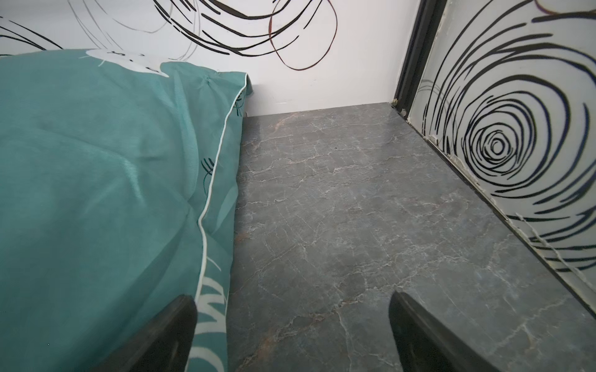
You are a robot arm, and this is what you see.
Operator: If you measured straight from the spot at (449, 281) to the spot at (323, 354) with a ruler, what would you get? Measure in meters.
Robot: roughly 0.128 m
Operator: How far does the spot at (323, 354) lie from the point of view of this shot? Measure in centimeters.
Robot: roughly 15.7 cm
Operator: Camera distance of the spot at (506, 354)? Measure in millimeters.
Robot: roughly 150 mm
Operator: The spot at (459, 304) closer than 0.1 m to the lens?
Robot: no
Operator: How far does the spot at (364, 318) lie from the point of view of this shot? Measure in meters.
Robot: roughly 0.172 m
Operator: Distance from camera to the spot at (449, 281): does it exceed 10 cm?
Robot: yes
